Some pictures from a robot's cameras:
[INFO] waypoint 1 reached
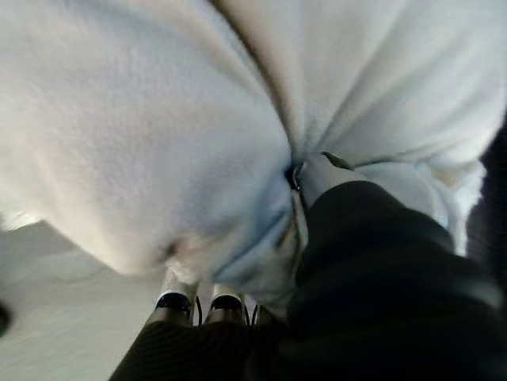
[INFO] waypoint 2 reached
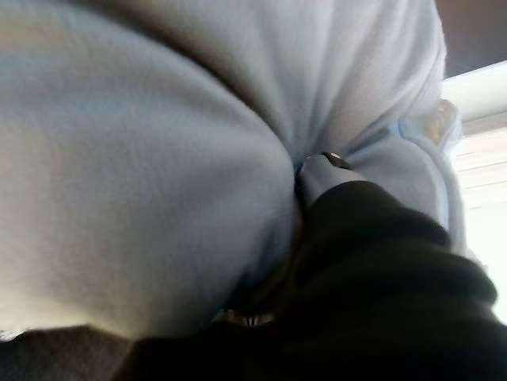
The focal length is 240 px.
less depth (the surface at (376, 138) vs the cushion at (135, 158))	the cushion at (135, 158)
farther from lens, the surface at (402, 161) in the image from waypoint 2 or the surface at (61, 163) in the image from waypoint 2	the surface at (402, 161) in the image from waypoint 2
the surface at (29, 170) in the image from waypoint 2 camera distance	44 mm
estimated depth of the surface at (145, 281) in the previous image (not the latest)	481 mm
